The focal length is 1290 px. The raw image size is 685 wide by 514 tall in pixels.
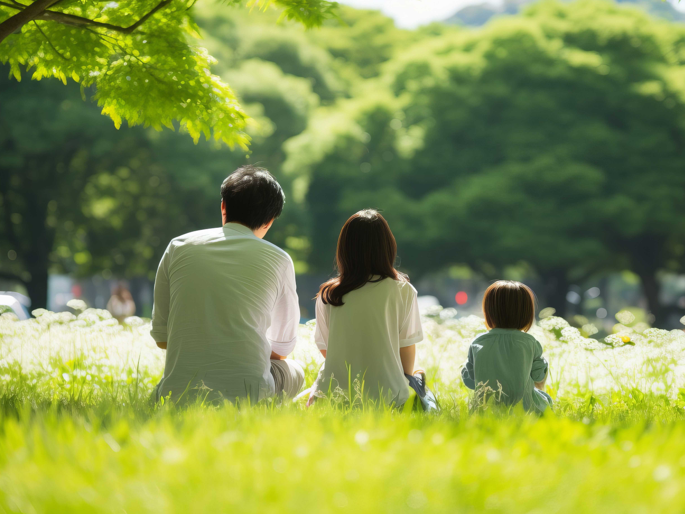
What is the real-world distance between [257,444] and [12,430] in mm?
822

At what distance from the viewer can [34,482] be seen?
11.6 ft

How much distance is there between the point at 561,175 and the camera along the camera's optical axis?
47659 millimetres

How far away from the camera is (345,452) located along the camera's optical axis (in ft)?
12.9

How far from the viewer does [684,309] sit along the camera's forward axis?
177ft

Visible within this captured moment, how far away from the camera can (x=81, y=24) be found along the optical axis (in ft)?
32.7

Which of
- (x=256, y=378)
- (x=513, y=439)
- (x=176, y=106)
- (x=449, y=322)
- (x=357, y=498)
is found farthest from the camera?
(x=449, y=322)

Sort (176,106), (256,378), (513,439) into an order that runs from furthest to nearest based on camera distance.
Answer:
(176,106)
(256,378)
(513,439)

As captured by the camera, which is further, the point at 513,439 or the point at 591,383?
the point at 591,383

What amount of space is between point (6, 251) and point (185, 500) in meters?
49.7

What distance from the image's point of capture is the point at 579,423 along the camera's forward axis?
523 cm

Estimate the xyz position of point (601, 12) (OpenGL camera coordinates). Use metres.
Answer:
(11.65, 11.00, -58.21)

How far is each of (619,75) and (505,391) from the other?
1753 inches

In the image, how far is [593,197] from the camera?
48915 millimetres

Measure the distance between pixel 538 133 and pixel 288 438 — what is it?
47273 millimetres

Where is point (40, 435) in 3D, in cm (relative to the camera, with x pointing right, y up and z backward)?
(-99, -58, -421)

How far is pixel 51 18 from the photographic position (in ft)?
30.6

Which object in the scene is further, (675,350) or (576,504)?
(675,350)

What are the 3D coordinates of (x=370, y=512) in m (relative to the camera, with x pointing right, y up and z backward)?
(0.07, -0.64, -3.24)

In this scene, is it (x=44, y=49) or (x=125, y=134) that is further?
(x=125, y=134)

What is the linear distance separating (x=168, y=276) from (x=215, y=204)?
43.9 m

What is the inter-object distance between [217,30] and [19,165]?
93.2ft

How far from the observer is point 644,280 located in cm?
5446
